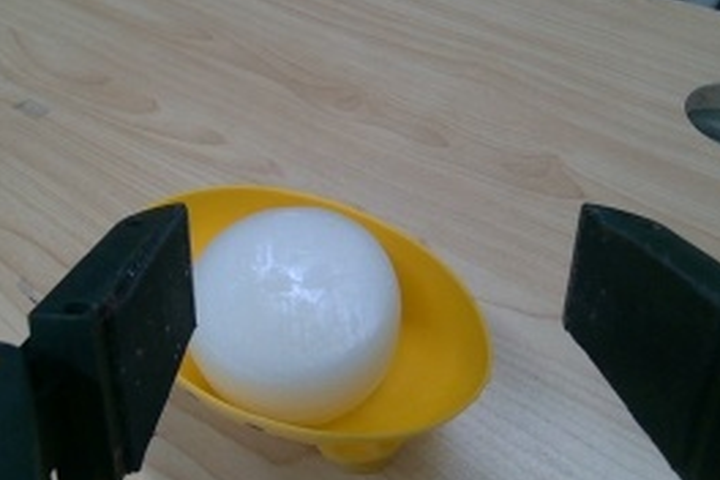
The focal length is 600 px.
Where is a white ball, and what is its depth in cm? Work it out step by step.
Location: (298, 293)
Opposite edges: (292, 420), (300, 208)
Size in the image = sqrt((300 - 292)^2 + (420 - 208)^2) = 212 px
Physical size ≈ 6.4 cm
Depth = focal length * physical size / size in the image = 600 * 6.4 / 212 = 18.1 cm
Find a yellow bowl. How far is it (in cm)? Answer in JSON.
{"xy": [435, 380], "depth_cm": 17.8}
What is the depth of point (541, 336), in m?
0.23
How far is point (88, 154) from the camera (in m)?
0.30
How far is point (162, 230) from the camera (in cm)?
8.9
